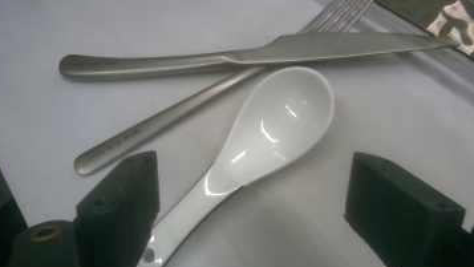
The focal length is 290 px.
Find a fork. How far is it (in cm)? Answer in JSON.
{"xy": [339, 16], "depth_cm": 19.0}
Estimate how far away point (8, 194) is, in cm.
15.4
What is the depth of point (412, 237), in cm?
7.1
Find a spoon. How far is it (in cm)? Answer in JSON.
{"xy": [284, 118], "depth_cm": 14.8}
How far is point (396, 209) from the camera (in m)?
0.076
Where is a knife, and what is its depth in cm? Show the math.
Position in the image: (294, 49)
Endpoints: (60, 69), (435, 37)
Size in pixels = sqrt((435 - 60)^2 + (69 - 37)^2) = 376 px
Physical size ≈ 22.6 cm
Depth = focal length * physical size / size in pixels = 290 * 22.6 / 376 = 17.4 cm
